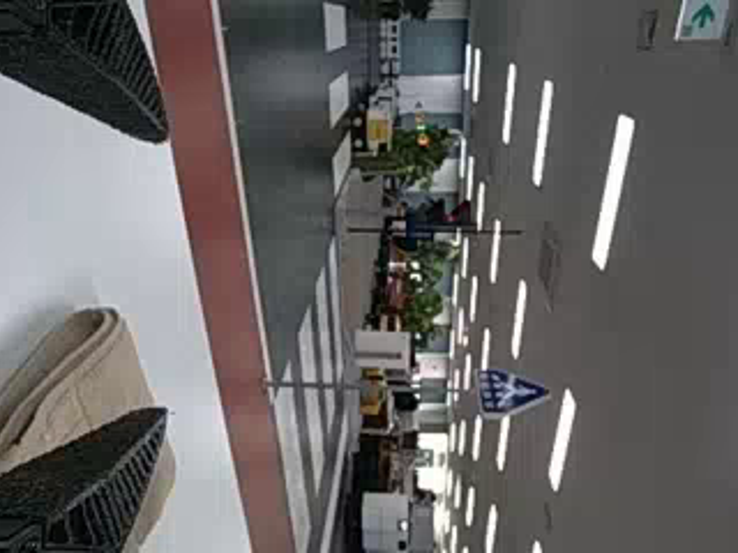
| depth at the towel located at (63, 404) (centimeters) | 30.7 |
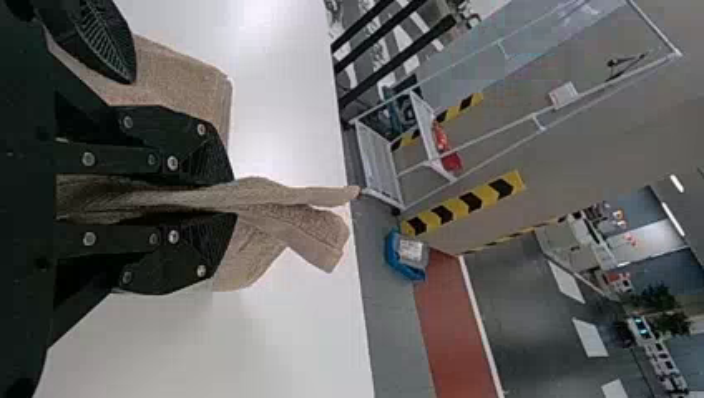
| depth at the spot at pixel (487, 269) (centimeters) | 344.6 |
